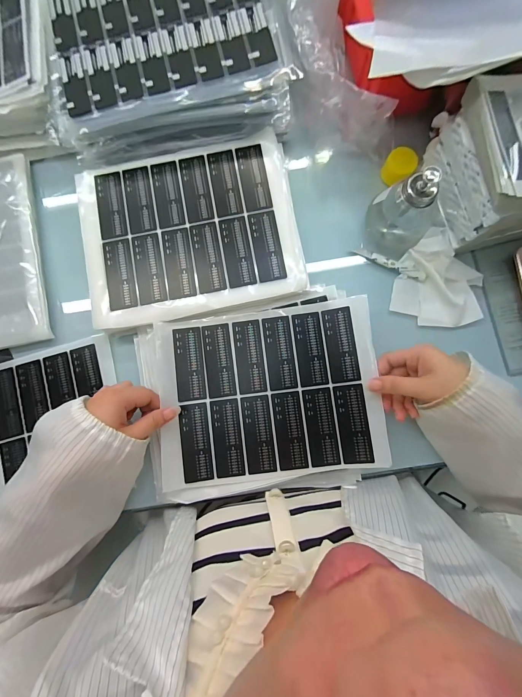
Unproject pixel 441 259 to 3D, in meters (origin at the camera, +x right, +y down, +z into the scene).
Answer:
(0.230, -0.113, 0.372)

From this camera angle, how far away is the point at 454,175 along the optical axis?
0.340 m

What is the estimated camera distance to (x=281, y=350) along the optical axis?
0.373m

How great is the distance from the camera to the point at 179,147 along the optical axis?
385mm

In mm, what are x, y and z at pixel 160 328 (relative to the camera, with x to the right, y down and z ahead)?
(-128, -26, 371)

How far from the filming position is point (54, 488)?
0.265 meters

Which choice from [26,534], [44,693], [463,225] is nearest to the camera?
[44,693]

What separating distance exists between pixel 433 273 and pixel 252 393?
28.3cm

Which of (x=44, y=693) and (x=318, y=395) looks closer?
(x=44, y=693)

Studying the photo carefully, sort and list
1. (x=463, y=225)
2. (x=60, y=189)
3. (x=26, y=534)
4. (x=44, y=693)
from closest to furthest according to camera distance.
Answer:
(x=44, y=693) < (x=26, y=534) < (x=463, y=225) < (x=60, y=189)

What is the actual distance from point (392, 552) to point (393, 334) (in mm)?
263

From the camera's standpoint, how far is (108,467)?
28.8cm

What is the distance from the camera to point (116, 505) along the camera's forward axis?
34.8 centimetres

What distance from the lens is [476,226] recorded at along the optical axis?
0.331 metres

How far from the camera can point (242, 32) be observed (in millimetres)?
349

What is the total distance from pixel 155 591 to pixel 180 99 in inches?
19.53

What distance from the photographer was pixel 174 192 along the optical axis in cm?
38.9

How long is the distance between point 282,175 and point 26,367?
0.434 meters

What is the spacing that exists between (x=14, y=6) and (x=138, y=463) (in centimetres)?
59.7

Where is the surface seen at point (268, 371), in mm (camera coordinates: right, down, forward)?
(9, 29, 371)

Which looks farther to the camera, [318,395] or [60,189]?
[60,189]

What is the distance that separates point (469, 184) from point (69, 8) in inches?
20.74

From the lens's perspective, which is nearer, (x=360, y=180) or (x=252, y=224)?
(x=252, y=224)
